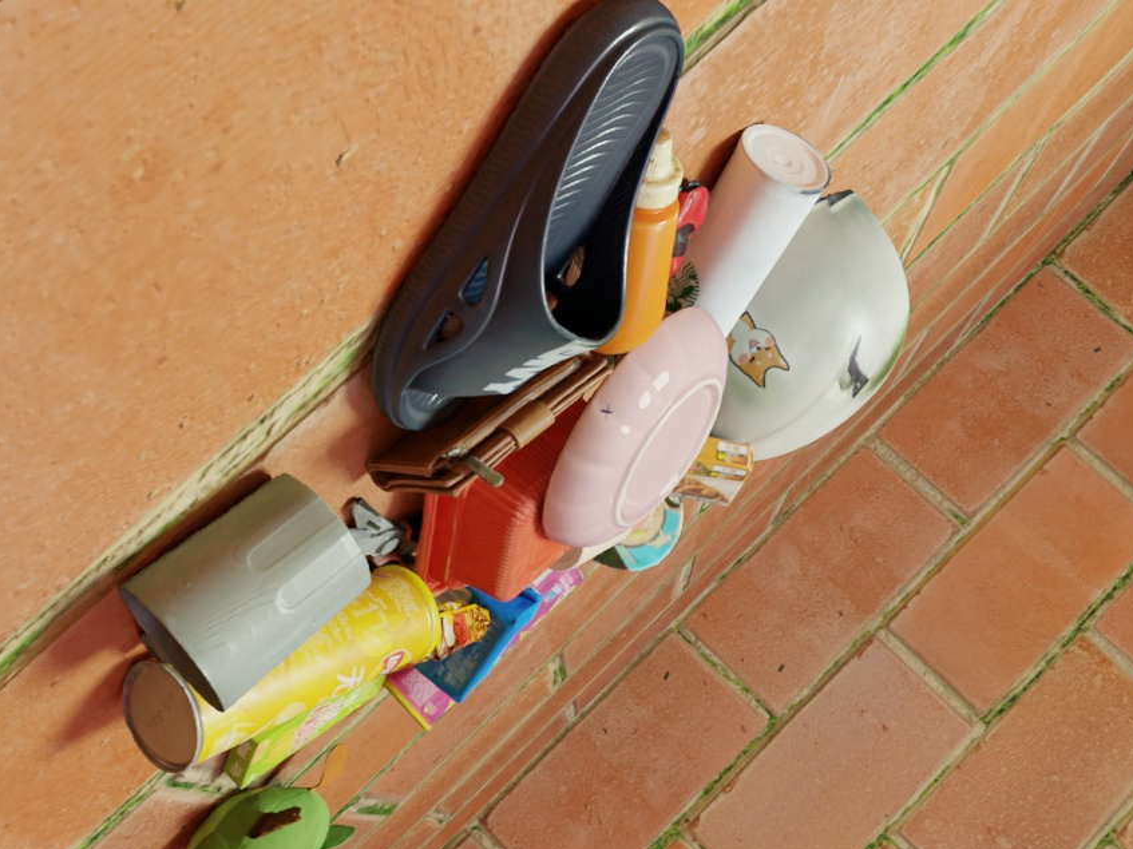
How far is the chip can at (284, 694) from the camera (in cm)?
78.7
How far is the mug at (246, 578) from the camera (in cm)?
66.2
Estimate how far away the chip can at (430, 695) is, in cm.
117.7
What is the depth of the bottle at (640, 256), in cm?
71.9
